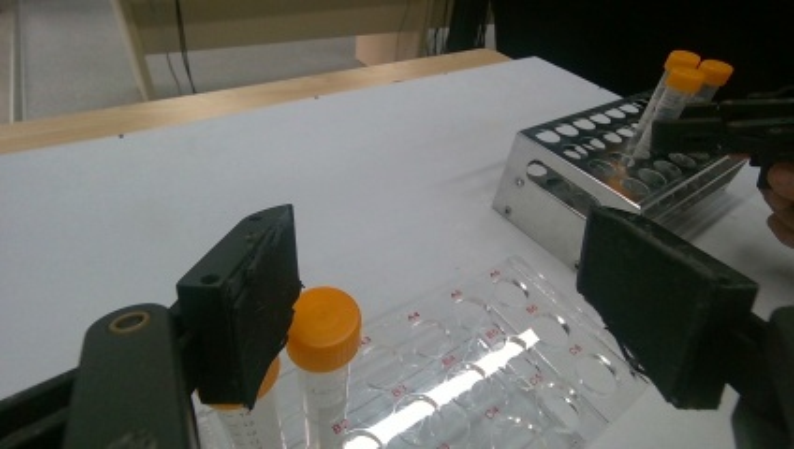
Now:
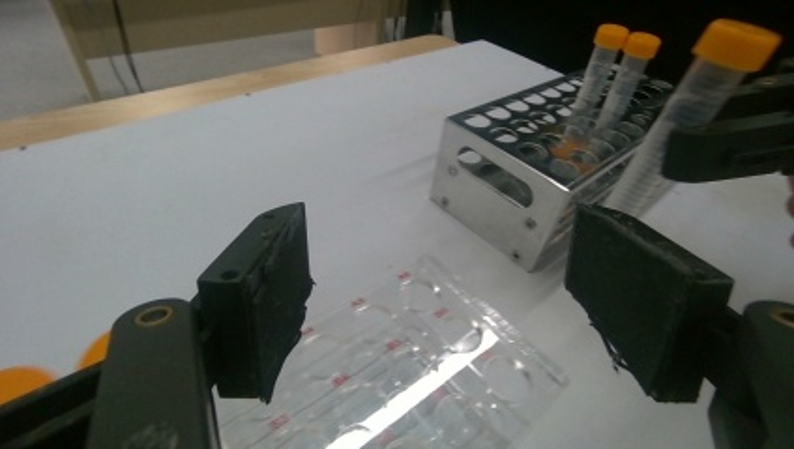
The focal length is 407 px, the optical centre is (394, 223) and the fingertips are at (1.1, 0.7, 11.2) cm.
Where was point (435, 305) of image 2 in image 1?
[525, 302]
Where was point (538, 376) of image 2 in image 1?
[624, 373]
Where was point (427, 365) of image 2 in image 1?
[519, 356]
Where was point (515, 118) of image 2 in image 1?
[584, 136]
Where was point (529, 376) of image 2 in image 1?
[614, 372]
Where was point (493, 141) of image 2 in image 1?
[564, 156]
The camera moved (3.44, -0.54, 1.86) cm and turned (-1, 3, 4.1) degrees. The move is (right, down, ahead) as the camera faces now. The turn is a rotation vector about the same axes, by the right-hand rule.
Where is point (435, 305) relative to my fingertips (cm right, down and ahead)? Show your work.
In image 1: (525, 302)
Lens distortion: small
Without the rotation = (525, 302) rotated by (1, -3, -4.1) degrees = (506, 285)
Shift in x = 506 − 435 = 71 px
Pixels from centre = 506 − 394 = 112 px
Depth = (focal length × move right − pixels from centre × move ahead) ÷ shift = (407 × 3.44 − 112 × 1.86) ÷ 71 = (1400.08 − 208.32) ÷ 71 = 1191.76 ÷ 71 = 16.8 cm
Right of the camera = (x − centre x) × depth ÷ focal length = (435 − 394) × 16.8 ÷ 407 = 1.7 cm
Down from the camera = (y − centre y) × depth ÷ focal length = (305 − 223) × 16.8 ÷ 407 = 3.4 cm
Offset = (right, down, depth) − fingertips = (1.7, 3.4, 16.8) − (1.1, 0.7, 11.2) = (0.6, 2.7, 5.6) cm
Between the fingers? no
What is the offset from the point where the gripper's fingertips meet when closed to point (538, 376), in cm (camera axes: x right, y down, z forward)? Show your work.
In image 1: (624, 373)
Lens distortion: small
Without the rotation = (624, 373) rotated by (1, -3, -4.1) degrees = (605, 345)
Shift in x = 605 − 538 = 67 px
Pixels from centre = 605 − 394 = 211 px
Depth = (focal length × move right − pixels from centre × move ahead) ÷ shift = (407 × 3.44 − 211 × 1.86) ÷ 67 = (1400.08 − 392.46) ÷ 67 = 1007.62 ÷ 67 = 15.0 cm
Right of the camera = (x − centre x) × depth ÷ focal length = (538 − 394) × 15.0 ÷ 407 = 5.3 cm
Down from the camera = (y − centre y) × depth ÷ focal length = (376 − 223) × 15.0 ÷ 407 = 5.6 cm
Offset = (right, down, depth) − fingertips = (5.3, 5.6, 15.0) − (1.1, 0.7, 11.2) = (4.2, 4.9, 3.8) cm
Between the fingers? no
